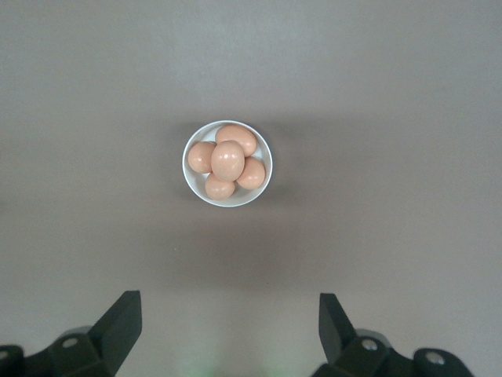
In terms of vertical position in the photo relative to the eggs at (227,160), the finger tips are further down.
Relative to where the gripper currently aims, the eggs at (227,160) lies 0.018 m to the left and 0.071 m up.
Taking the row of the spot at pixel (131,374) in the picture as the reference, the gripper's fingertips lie above it.
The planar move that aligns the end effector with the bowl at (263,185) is 0.027 m to the right and 0.036 m up.
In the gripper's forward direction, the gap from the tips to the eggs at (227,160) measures 0.220 m.
